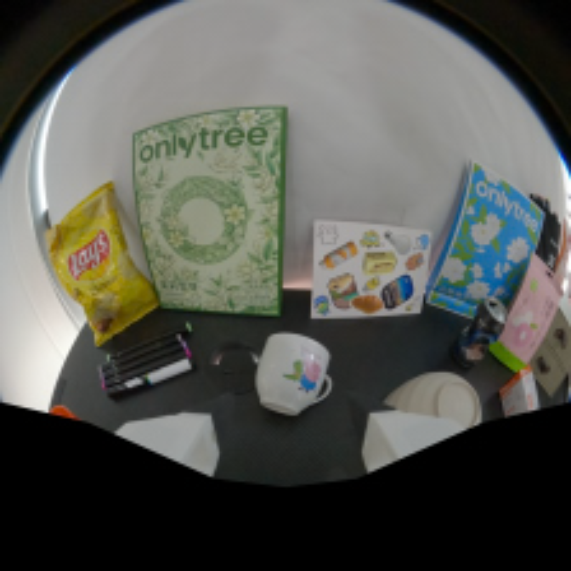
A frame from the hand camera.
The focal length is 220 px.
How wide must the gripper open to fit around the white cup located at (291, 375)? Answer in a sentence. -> The physical width of the white cup located at (291, 375) comes out to 6.4 cm.
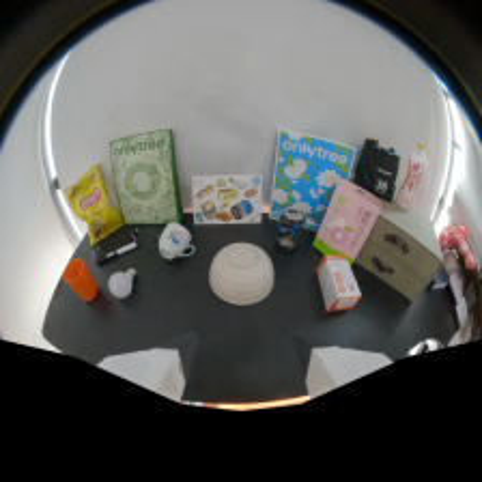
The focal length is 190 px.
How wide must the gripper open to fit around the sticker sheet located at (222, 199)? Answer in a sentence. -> The physical width of the sticker sheet located at (222, 199) comes out to 14.2 cm.
